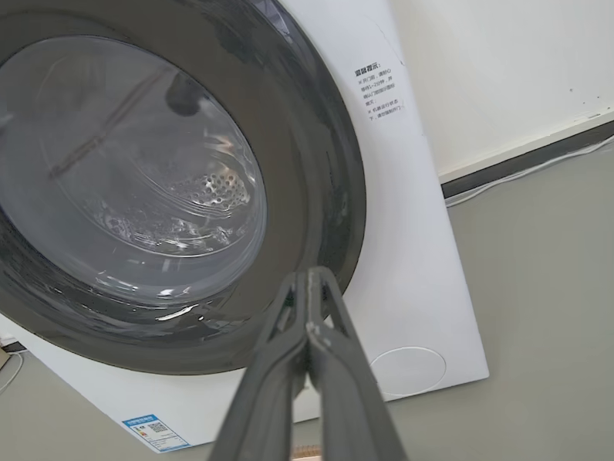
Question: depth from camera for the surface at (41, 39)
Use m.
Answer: 0.283 m

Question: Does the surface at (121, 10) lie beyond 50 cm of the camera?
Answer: nope

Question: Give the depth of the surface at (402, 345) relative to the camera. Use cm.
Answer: 45.4 cm

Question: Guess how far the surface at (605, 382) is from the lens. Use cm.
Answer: 44.5 cm

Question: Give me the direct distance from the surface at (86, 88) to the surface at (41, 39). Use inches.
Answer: 2.0 in

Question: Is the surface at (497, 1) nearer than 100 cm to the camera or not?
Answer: yep

